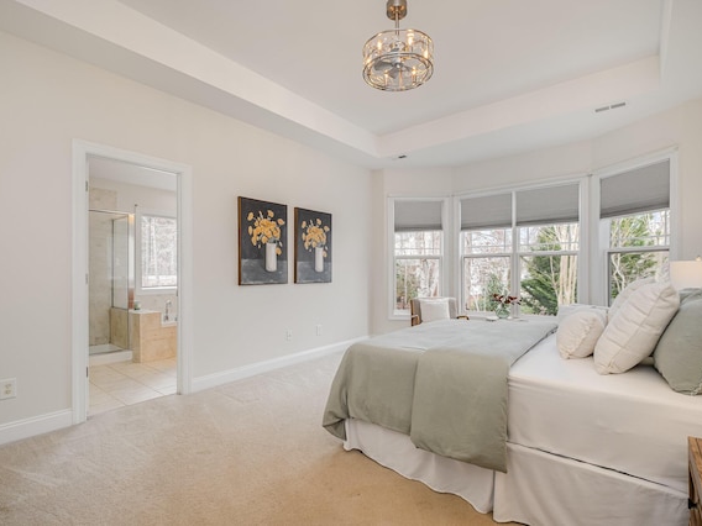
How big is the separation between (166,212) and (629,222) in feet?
21.0

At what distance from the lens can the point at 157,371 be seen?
4.41 meters

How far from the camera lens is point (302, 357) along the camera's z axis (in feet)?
15.1

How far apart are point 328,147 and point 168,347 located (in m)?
3.47

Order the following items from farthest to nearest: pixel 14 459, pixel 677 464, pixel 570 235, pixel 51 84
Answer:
pixel 570 235, pixel 51 84, pixel 14 459, pixel 677 464

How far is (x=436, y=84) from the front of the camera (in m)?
3.72

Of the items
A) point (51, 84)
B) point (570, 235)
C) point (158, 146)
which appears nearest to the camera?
point (51, 84)

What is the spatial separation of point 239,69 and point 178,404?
3.06 m

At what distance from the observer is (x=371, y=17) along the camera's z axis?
2763mm

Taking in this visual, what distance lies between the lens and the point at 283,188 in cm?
444

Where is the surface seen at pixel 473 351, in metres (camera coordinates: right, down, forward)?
(0.67, 0.48, 2.02)

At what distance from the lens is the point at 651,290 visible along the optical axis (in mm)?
1750

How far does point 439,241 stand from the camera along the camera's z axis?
19.0 feet

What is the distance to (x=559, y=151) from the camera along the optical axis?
15.4 ft

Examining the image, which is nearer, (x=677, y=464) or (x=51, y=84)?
(x=677, y=464)

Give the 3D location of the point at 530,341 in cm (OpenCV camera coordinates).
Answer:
(118, 51, 241)

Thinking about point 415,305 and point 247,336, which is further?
point 415,305

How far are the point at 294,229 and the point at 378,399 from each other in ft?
9.18

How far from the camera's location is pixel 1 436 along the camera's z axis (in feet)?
8.13

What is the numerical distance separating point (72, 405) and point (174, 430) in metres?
0.83

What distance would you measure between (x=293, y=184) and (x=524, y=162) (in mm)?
3117

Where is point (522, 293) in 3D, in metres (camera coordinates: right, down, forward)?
(2.38, 0.42, 5.12)

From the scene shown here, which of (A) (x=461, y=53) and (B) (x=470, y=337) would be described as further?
(A) (x=461, y=53)
